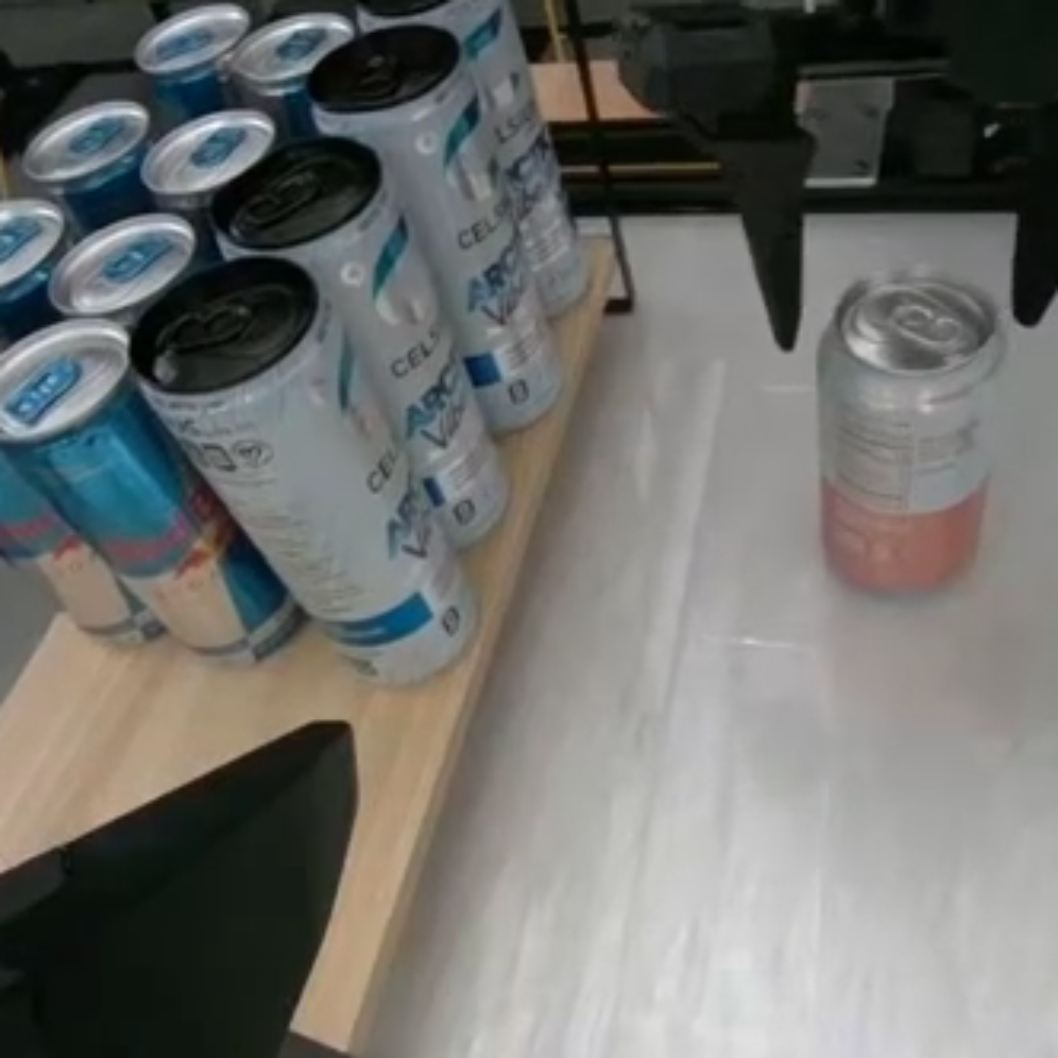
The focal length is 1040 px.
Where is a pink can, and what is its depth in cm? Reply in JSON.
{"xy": [909, 434], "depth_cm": 34.6}
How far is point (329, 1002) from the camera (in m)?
0.318
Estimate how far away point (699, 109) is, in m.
0.259
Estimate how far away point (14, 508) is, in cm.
34.0
